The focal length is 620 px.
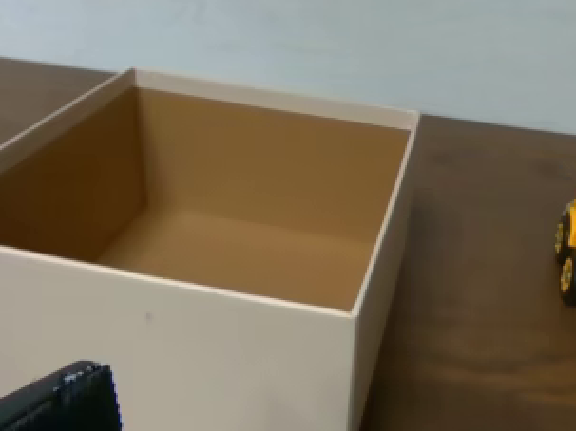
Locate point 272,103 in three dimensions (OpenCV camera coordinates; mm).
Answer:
(-8, -69, 382)

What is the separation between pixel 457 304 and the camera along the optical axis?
0.36m

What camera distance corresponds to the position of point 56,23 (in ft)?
2.12

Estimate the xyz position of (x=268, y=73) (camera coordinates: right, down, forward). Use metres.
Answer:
(-0.016, -0.139, 0.612)

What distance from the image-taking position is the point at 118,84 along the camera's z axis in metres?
0.38

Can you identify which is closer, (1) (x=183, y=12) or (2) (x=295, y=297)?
(2) (x=295, y=297)

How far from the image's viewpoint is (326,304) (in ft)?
1.21

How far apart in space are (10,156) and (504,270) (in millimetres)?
288

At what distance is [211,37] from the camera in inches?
23.96

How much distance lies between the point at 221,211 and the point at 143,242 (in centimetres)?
5.5

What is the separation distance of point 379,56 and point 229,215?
234mm

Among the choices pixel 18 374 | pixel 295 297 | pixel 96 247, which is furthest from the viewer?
pixel 96 247

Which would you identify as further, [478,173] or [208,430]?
[478,173]

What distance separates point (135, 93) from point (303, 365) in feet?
0.77

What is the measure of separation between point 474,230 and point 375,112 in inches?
5.02

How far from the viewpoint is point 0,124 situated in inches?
21.99

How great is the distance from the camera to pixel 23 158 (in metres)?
0.32

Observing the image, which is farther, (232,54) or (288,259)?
(232,54)

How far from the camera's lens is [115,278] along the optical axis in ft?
0.76

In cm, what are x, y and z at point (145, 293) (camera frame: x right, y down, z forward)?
(-4.8, 2.7, 23.0)

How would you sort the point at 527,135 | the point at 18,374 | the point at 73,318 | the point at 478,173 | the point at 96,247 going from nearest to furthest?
the point at 73,318 → the point at 18,374 → the point at 96,247 → the point at 478,173 → the point at 527,135

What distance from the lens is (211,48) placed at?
2.018ft

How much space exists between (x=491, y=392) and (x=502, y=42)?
34.5 centimetres
